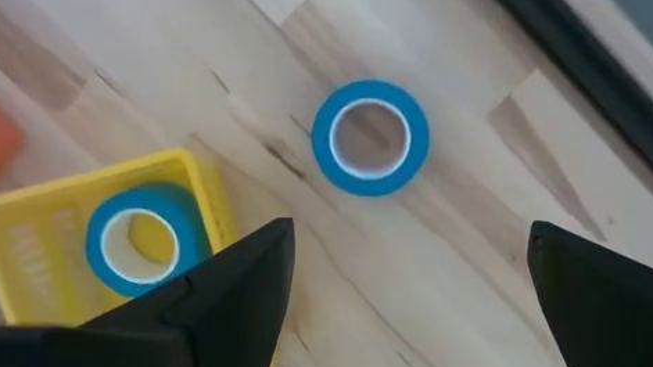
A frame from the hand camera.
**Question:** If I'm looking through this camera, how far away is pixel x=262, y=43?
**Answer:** Measured from the camera, pixel x=262, y=43 is 253 mm away.

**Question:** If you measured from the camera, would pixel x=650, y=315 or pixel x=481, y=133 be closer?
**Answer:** Of pixel x=650, y=315 and pixel x=481, y=133, the lower depth value goes to pixel x=650, y=315.

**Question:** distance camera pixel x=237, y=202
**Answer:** The estimated depth of pixel x=237, y=202 from the camera is 272 mm.

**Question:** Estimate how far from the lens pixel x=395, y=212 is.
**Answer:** The camera sees pixel x=395, y=212 at a depth of 262 mm.

